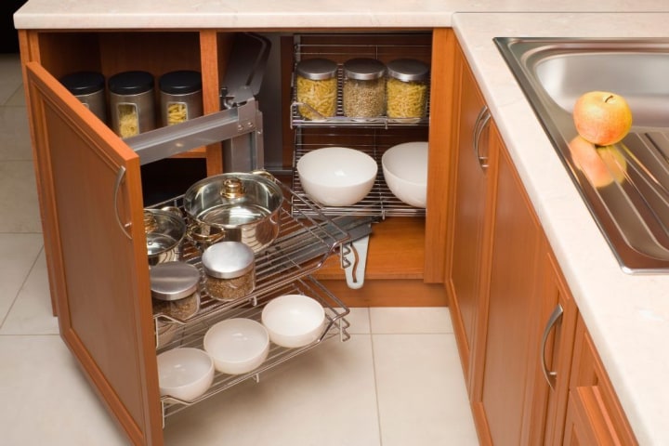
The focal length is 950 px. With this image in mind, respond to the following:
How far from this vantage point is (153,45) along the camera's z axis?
2.65 metres

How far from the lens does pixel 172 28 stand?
2191 millimetres

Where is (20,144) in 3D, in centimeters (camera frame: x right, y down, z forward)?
(-119, -30, 360)

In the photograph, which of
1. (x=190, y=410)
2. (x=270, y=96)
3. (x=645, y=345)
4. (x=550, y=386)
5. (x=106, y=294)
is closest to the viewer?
(x=645, y=345)

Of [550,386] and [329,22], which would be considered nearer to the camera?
[550,386]

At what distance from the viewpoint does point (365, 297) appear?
8.51ft

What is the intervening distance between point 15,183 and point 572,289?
2538 millimetres

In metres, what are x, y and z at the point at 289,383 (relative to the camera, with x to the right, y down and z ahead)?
(-0.11, 0.39, 2.33)

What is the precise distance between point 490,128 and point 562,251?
60cm

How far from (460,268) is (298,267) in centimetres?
39

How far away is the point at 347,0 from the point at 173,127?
21.4 inches

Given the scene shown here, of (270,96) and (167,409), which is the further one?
(270,96)

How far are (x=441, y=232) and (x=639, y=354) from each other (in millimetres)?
1422

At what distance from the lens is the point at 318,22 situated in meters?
2.20

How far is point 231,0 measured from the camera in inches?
89.8

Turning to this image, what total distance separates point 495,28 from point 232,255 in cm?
76

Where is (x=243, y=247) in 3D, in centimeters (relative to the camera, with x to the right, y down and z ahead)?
(-20, 5, 208)

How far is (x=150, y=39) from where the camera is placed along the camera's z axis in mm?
2643

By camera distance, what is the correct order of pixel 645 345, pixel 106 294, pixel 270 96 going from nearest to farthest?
1. pixel 645 345
2. pixel 106 294
3. pixel 270 96

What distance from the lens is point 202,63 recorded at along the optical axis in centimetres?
225

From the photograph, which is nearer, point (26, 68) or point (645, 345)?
point (645, 345)

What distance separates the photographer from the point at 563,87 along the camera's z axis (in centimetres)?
193

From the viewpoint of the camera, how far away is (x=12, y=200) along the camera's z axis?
10.4 feet
